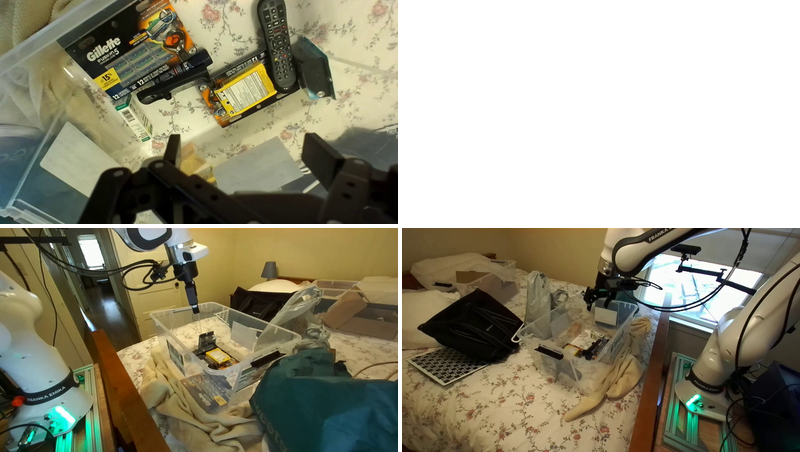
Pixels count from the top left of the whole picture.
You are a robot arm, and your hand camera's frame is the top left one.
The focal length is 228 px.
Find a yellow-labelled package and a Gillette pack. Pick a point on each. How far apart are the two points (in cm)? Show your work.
Yellow-labelled package: pixel (245, 88), depth ≈ 46.6 cm
Gillette pack: pixel (124, 53), depth ≈ 41.9 cm
Gap across the image ≈ 24.0 cm
Depth gap = 46.6 − 41.9 = 4.7 cm
Straight-line distance = √(gap across the image² + depth gap²) = √(24.0² + 4.7²) = 24.5 cm
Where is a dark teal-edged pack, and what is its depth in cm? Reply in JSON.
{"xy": [314, 68], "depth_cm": 41.0}
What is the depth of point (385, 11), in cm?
44.8
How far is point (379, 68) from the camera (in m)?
0.515
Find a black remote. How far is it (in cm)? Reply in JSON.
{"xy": [279, 46], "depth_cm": 42.7}
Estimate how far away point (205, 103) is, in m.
0.532
